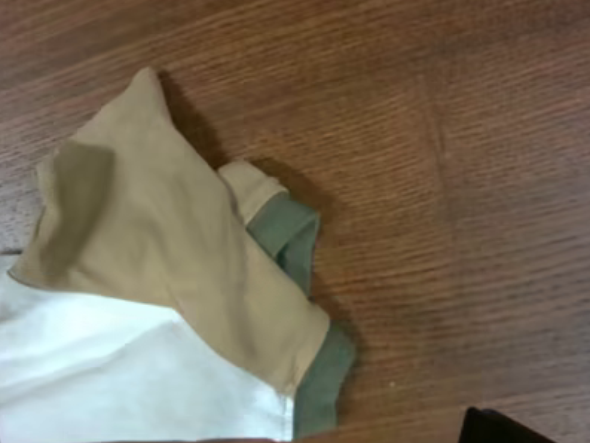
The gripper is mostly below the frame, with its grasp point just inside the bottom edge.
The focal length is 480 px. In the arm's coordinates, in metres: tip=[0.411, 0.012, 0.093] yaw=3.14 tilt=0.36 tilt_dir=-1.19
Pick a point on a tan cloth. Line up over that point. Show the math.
Tan cloth: at (143, 240)
Going straight down, the gripper lands at: (275, 313)
Gap right in the picture ≈ -0.056 m
Gap up in the picture ≈ 0.029 m
Picture right, in the arm's axes = (cos(yaw), sin(yaw)) = (cos(3.14), sin(3.14)) = (-1.000, 0.002)
Picture up, in the arm's axes = (-sin(yaw), cos(yaw)) = (-0.002, -1.000)
Move = gap right × picture right + gap up × picture up = -0.056 × (-1.000, 0.002) + 0.029 × (-0.002, -1.000) = (0.056, -0.029) m
Target = tip + move = (0.411, 0.012) + (0.056, -0.029) = (0.467, -0.017) m
Distance to move = √(0.056² + (-0.029)²) = 0.063 m
Lined up before moving (within 0.02 m)? 0.063 ≥ 0.02, so no
